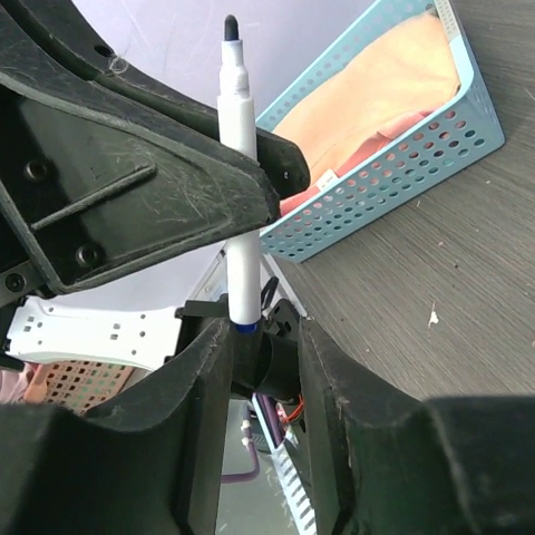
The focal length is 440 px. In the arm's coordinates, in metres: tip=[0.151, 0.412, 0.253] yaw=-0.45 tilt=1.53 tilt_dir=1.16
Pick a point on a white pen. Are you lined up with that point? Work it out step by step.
White pen: at (235, 105)
Going straight down, the gripper lands at: (261, 325)
Offset right in the picture ≈ 0.050 m (as if seen from straight overhead; perspective puts the point's pixel left of the landing spot)
Offset up in the picture ≈ 0.018 m
Picture right, in the arm's axes = (cos(yaw), sin(yaw)) = (cos(-0.45), sin(-0.45)) = (0.900, -0.435)
Picture up, in the arm's axes = (-sin(yaw), cos(yaw)) = (0.435, 0.900)
Move = offset right · picture right + offset up · picture up = 0.050 · (0.900, -0.435) + 0.018 · (0.435, 0.900) = (0.053, -0.006) m
Goal = tip + move = (0.151, 0.412) + (0.053, -0.006) = (0.204, 0.406) m
Length of the move = √(0.053² + (-0.006)²) = 0.053 m
Lined up (within 0.02 m)? 0.053 ≥ 0.02, so no
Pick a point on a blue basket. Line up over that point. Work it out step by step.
Blue basket: at (464, 130)
Going straight down, the gripper lands at: (261, 325)
Offset right in the picture ≈ 0.042 m
Offset up in the picture ≈ 0.230 m
Picture right, in the arm's axes = (cos(yaw), sin(yaw)) = (cos(-0.45), sin(-0.45)) = (0.900, -0.435)
Picture up, in the arm's axes = (-sin(yaw), cos(yaw)) = (0.435, 0.900)
Move = offset right · picture right + offset up · picture up = 0.042 · (0.900, -0.435) + 0.230 · (0.435, 0.900) = (0.138, 0.189) m
Goal = tip + move = (0.151, 0.412) + (0.138, 0.189) = (0.289, 0.601) m
Length of the move = √(0.138² + 0.189²) = 0.234 m
Lined up before moving (within 0.02 m)? 0.234 ≥ 0.02, so no
